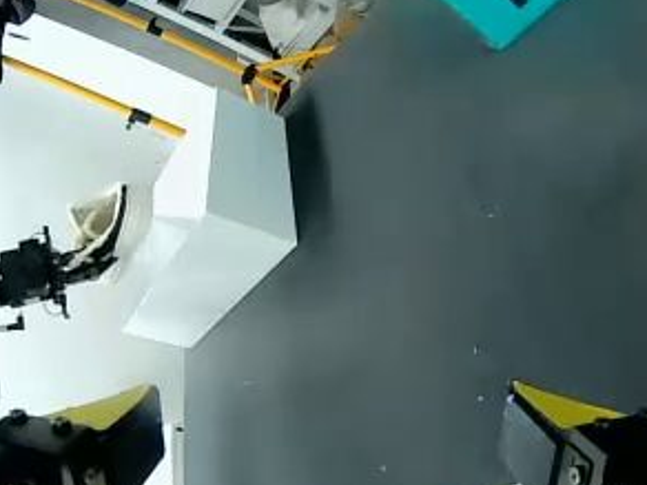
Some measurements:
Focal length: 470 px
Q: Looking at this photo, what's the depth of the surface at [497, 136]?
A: Approximately 410 millimetres.
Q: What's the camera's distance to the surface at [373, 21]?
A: Approximately 670 millimetres.
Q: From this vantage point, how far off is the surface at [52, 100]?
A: Approximately 1811 millimetres.
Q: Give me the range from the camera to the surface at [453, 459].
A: Approximately 346 millimetres.
